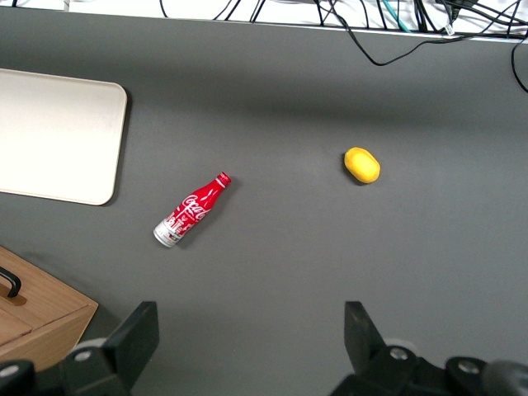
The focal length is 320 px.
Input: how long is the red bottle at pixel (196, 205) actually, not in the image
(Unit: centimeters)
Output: about 19.7 centimeters
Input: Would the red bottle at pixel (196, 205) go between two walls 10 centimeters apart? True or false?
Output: true
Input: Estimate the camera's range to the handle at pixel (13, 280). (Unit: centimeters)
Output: about 56.7 centimeters
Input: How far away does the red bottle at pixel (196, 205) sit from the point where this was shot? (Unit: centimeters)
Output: about 65.6 centimeters
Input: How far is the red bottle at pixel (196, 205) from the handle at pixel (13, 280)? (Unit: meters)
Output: about 0.350 meters
